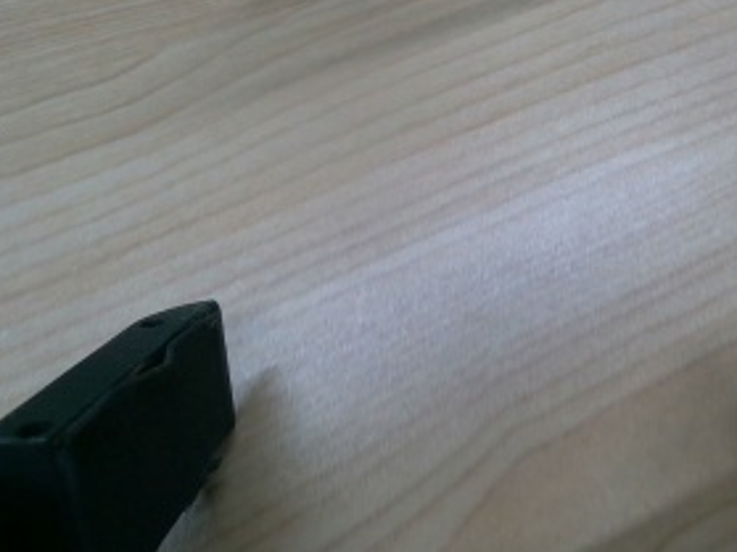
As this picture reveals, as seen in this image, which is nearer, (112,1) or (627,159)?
(627,159)

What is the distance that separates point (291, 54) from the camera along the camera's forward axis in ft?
0.462

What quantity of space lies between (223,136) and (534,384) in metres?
0.085

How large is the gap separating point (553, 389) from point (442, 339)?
0.022m

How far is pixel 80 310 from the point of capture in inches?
4.56

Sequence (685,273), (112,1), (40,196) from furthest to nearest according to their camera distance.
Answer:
1. (112,1)
2. (40,196)
3. (685,273)

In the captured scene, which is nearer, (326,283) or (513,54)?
(326,283)

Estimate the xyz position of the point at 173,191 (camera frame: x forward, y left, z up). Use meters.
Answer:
(0.126, 0.040, 0.018)

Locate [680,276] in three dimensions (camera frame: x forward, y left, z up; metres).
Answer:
(0.104, -0.060, 0.000)

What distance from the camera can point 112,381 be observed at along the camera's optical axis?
68mm

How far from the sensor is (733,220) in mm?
107

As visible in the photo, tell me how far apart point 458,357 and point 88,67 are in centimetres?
11.3

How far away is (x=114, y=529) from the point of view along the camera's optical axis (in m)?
0.066

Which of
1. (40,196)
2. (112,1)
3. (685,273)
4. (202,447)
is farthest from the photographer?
(112,1)

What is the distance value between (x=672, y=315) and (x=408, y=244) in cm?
5.2

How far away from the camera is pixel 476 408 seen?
0.320 ft

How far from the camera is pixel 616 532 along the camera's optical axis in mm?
85

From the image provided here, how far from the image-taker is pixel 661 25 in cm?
13.3

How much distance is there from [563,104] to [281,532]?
0.104 meters

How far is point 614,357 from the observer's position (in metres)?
0.098

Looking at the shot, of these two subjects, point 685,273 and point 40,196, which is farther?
point 40,196

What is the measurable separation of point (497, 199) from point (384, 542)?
0.223 ft

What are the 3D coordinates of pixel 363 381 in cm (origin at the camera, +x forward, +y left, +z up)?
(10.2, 0.1, -1.9)
